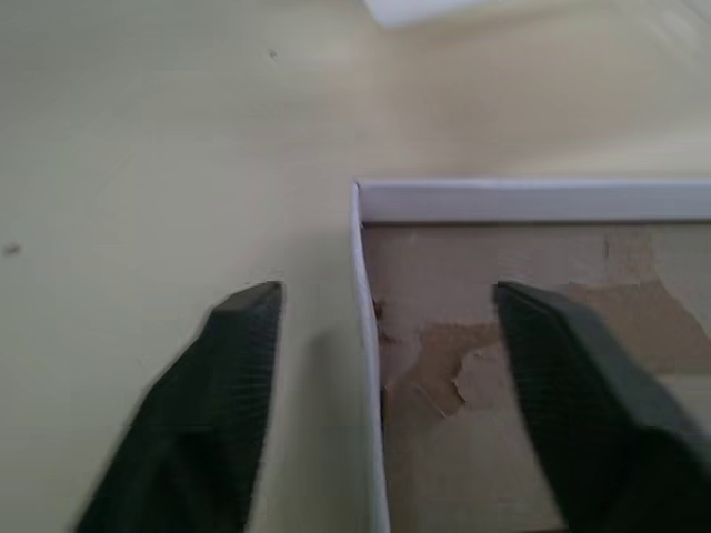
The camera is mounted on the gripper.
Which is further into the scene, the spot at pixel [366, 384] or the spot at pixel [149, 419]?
spot at pixel [366, 384]

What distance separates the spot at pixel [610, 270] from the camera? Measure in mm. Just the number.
137

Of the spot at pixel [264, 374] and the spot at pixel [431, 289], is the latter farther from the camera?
yes

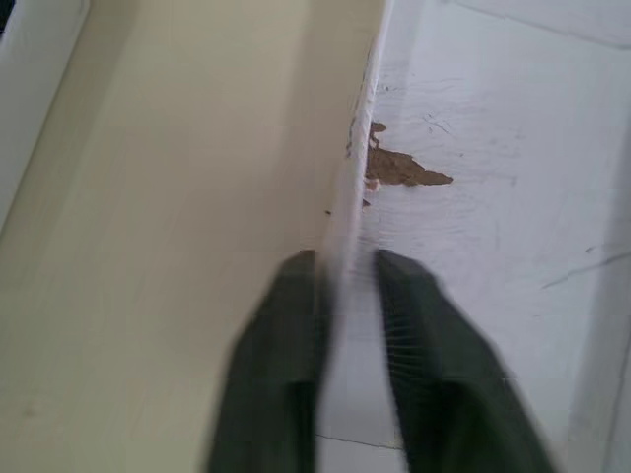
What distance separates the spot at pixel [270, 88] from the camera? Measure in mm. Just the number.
123

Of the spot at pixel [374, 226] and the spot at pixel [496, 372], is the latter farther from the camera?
no

